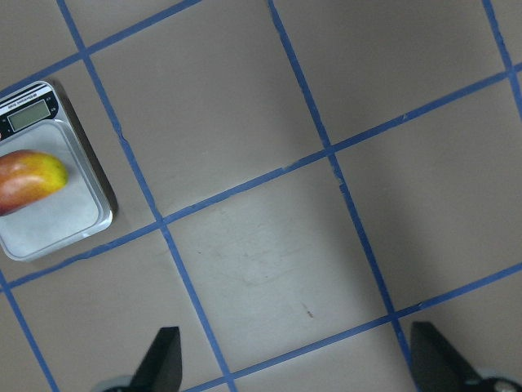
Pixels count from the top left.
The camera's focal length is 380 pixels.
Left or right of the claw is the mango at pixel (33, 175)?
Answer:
left
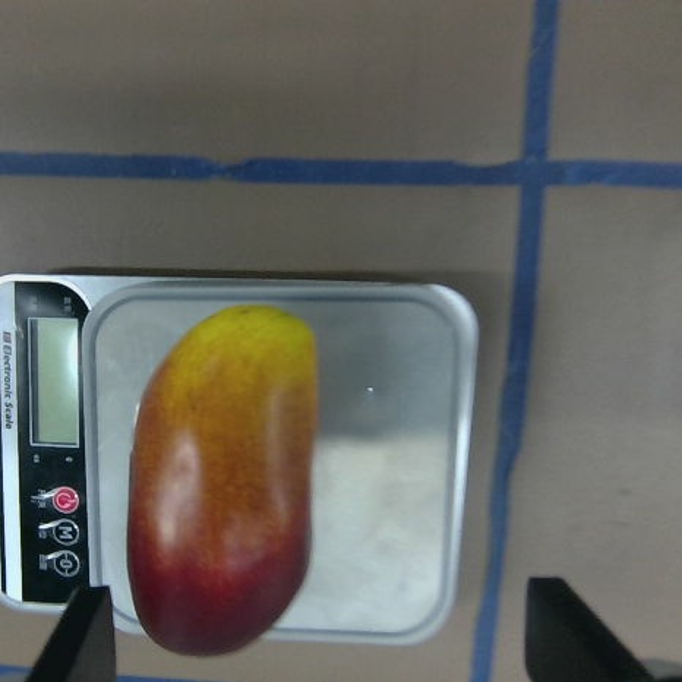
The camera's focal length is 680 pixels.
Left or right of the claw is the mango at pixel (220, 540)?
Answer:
left
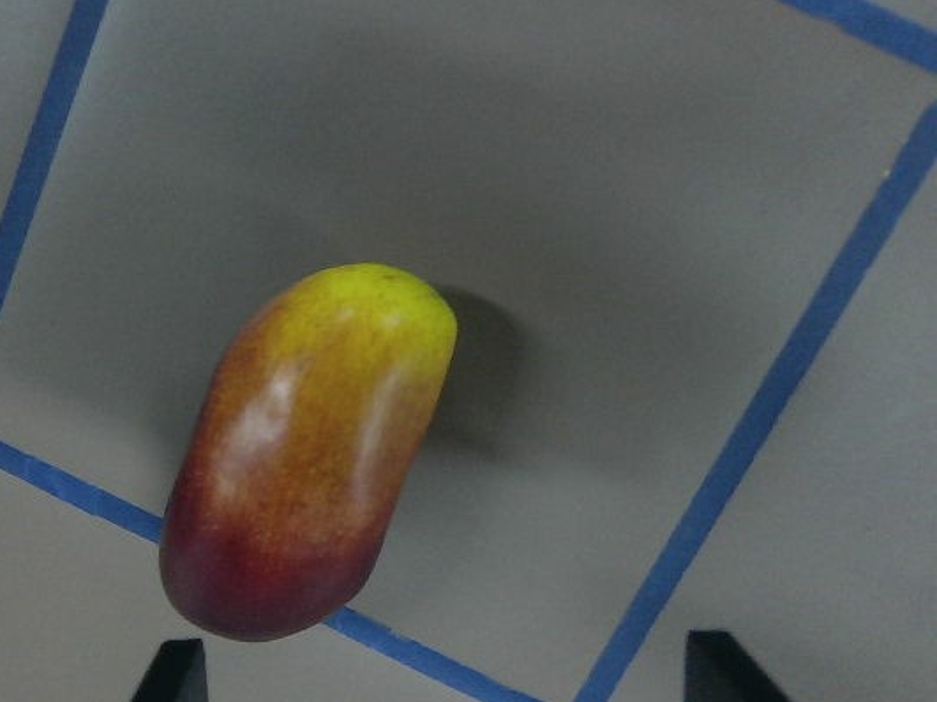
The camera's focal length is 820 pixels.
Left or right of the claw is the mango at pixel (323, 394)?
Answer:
left
